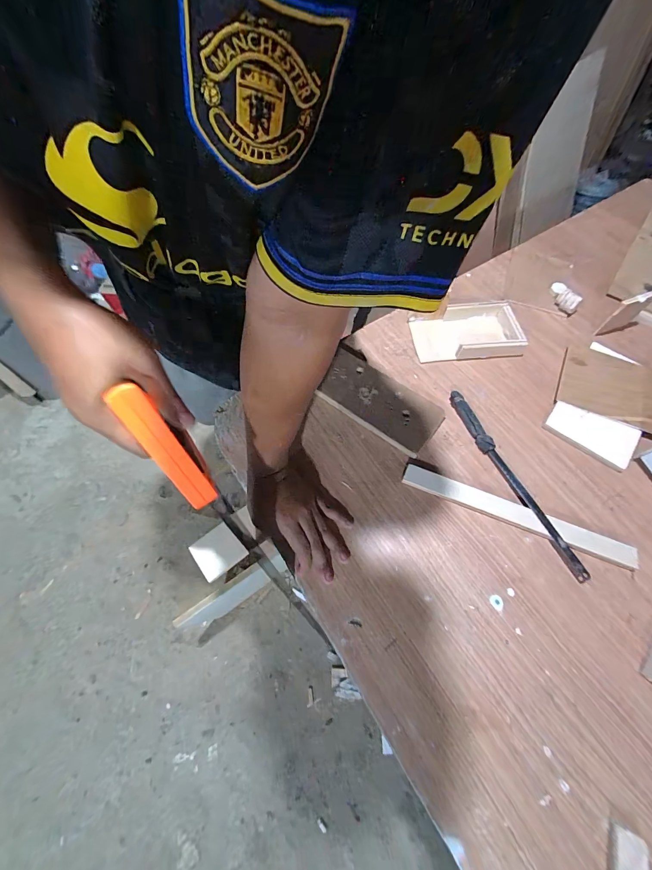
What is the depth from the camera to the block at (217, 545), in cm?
44.7
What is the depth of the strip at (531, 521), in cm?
47.1
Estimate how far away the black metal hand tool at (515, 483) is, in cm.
48.5
